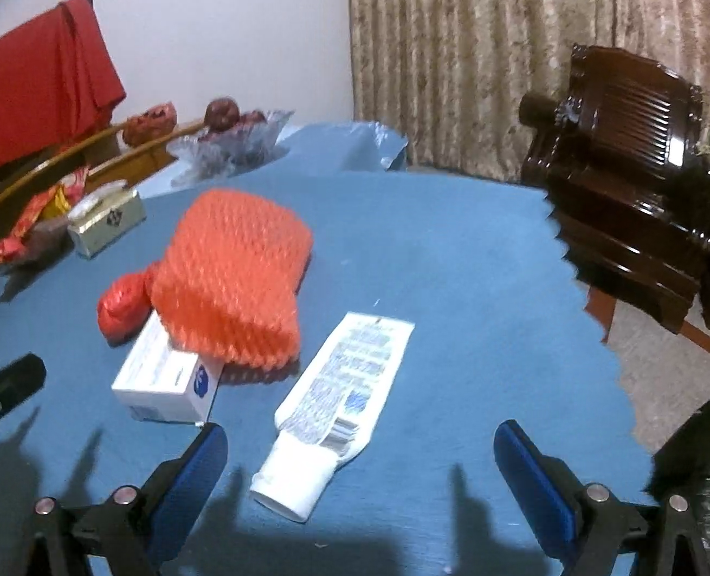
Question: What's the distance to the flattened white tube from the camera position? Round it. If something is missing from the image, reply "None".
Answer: 6 inches.

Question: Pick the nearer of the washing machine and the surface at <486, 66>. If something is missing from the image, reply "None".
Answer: None

